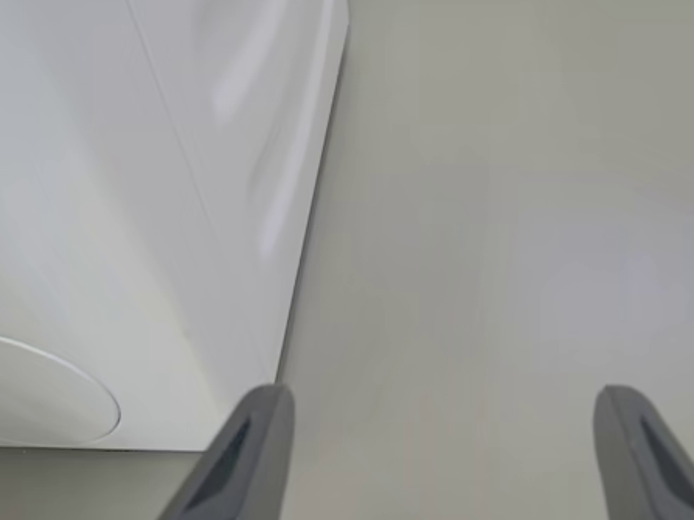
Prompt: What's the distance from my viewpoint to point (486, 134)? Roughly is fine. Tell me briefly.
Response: Relative to the camera, point (486, 134) sits at a depth of 21 inches.

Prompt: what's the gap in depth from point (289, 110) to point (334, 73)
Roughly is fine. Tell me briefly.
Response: How much farther point (334, 73) is than point (289, 110) from the camera: 5 inches.

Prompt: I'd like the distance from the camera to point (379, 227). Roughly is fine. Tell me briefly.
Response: Point (379, 227) has a depth from the camera of 20 inches.

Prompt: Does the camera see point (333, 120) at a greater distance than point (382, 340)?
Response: yes

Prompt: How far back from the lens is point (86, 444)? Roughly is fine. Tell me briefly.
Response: Point (86, 444) appears at a camera distance of 16 inches.

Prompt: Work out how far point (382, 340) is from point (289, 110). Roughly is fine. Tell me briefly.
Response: The actual distance between point (382, 340) and point (289, 110) is close to 6 inches.

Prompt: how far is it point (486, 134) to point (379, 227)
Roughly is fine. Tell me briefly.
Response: distance from point (486, 134) to point (379, 227) is roughly 4 inches

